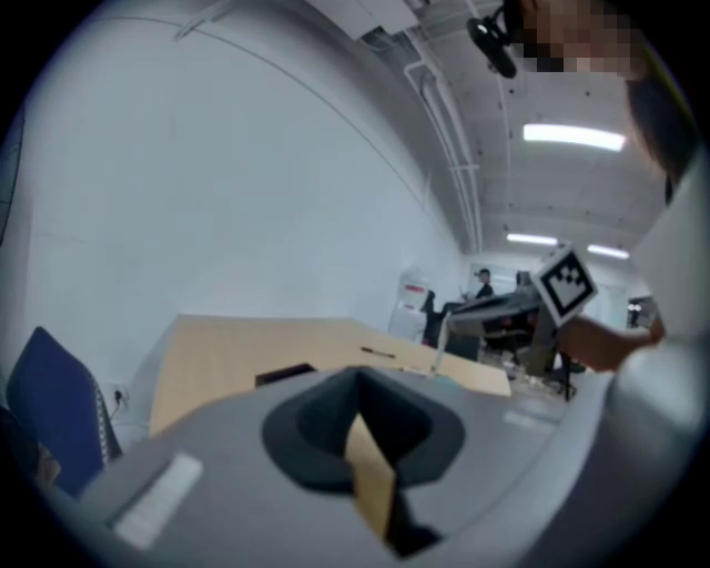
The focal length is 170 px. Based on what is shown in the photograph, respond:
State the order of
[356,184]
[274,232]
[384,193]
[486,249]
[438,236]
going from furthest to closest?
[486,249], [438,236], [384,193], [356,184], [274,232]

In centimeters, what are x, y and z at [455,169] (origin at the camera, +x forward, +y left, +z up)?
(167.3, -124.2, 143.3)

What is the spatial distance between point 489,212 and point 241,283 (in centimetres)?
530.3

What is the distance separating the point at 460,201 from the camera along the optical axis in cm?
230.8

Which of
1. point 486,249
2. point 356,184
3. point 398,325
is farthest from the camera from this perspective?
point 486,249

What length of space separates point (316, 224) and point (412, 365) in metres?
0.820

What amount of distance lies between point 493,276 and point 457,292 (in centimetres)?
113.9

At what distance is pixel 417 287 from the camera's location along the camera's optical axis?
1.548 m

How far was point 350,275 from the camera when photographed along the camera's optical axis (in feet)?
3.712

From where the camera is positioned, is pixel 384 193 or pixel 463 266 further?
pixel 463 266

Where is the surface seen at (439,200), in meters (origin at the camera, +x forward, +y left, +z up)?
(2.378, -1.353, 1.347)

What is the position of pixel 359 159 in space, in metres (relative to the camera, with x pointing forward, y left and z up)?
(1.033, -0.028, 0.888)

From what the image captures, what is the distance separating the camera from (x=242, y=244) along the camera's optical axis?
24.56 inches

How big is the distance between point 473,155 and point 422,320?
10.091 ft

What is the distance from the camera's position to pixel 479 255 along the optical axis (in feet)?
13.760

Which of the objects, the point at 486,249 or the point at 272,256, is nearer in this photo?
the point at 272,256

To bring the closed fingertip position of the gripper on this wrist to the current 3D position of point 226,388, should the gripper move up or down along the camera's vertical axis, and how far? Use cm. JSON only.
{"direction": "down", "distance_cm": 15.6}

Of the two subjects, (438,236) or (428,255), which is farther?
(438,236)

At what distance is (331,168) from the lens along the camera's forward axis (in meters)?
0.881

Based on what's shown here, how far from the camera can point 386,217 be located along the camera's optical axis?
1.348 m

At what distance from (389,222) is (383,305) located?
0.744 m

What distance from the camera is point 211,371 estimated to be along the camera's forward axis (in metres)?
0.278

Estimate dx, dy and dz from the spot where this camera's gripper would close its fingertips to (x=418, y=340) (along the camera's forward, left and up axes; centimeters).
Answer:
(144.1, -61.2, -50.7)

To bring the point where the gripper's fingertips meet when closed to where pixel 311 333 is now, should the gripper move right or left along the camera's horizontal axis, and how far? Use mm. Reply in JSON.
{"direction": "left", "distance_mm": 202}

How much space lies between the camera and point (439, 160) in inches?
89.77

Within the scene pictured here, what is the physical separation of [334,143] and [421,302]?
152.4 centimetres

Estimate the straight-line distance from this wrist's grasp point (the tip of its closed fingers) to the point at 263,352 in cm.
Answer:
45.7
